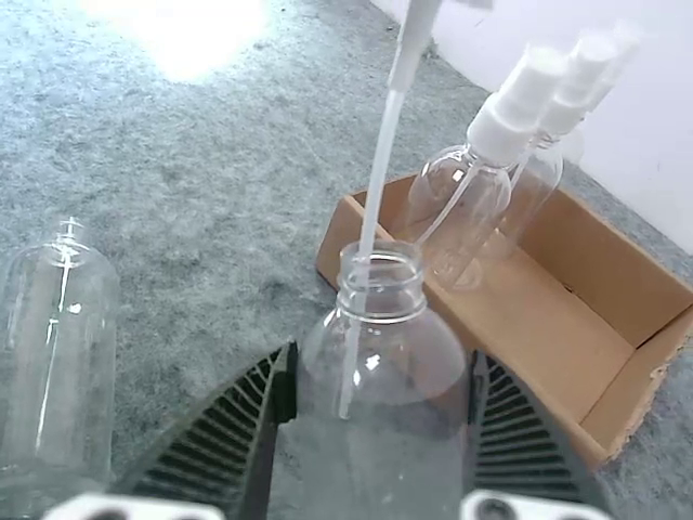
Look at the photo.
point x=46, y=306 depth	21.1 centimeters.
camera depth of point x=87, y=144	28.5 centimeters.
nearer of point x=674, y=66 and point x=414, y=358	Point x=414, y=358.
point x=46, y=306 → point x=87, y=144 length	11.6 centimeters.
point x=288, y=50 z-depth	44.9 centimeters.
point x=288, y=50 distance from point x=374, y=345	39.9 centimeters.
line length point x=539, y=406 to point x=674, y=66	41.5 centimeters.
point x=374, y=345 z-depth	11.9 centimeters.
